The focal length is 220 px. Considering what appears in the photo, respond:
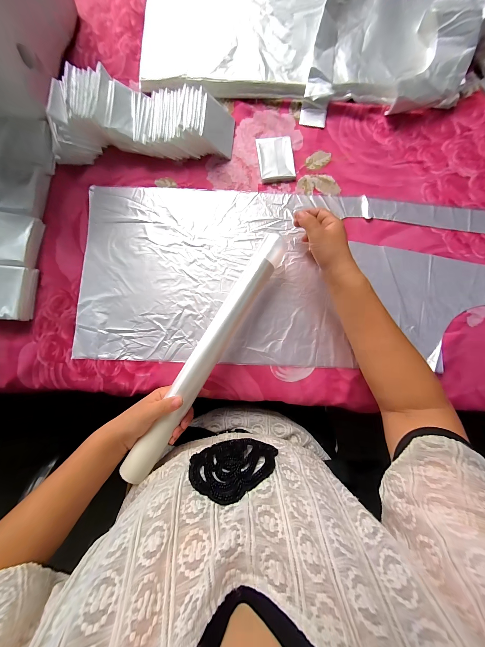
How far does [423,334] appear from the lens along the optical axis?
1.182 ft

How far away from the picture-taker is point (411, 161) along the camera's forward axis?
40.0 centimetres

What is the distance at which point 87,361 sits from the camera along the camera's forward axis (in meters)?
0.363

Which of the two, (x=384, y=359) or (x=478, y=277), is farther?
(x=478, y=277)

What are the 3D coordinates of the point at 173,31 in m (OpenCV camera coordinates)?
(-0.131, -0.555, 0.414)

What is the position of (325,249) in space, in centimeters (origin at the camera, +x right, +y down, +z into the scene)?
(11.4, -10.2, 30.0)

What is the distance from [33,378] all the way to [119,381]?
144 millimetres

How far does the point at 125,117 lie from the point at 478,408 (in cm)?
75.3

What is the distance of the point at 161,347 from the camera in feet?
1.205

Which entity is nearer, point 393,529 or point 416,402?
point 393,529

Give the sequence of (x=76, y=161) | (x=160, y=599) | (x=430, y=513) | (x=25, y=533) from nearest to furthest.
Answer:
(x=160, y=599) < (x=430, y=513) < (x=25, y=533) < (x=76, y=161)

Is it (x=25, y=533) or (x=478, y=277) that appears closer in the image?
(x=25, y=533)

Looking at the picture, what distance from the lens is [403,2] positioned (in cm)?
42.1

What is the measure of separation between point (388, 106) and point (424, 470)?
1.926 ft

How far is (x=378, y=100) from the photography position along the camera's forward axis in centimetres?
41.0

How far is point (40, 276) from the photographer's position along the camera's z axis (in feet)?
1.234

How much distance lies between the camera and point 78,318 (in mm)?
372

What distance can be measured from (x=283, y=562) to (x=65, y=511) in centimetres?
26.7

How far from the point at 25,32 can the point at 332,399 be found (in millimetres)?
755

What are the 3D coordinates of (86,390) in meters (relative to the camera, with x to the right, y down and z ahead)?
(-0.261, 0.111, 0.364)

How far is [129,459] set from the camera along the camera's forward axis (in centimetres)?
30.0

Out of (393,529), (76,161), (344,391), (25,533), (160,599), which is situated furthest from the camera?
(76,161)

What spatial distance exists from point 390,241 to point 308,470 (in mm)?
393
